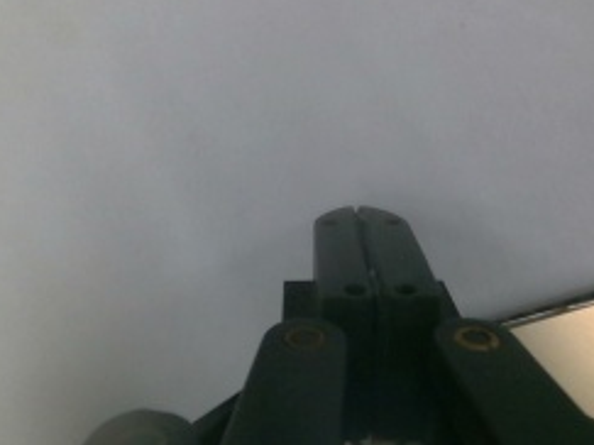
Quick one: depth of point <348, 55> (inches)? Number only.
4.6
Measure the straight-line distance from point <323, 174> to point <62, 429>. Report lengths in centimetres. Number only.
8.6
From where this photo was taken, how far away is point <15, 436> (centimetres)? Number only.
13.0
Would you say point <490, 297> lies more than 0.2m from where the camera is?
No
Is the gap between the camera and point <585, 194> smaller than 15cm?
Yes
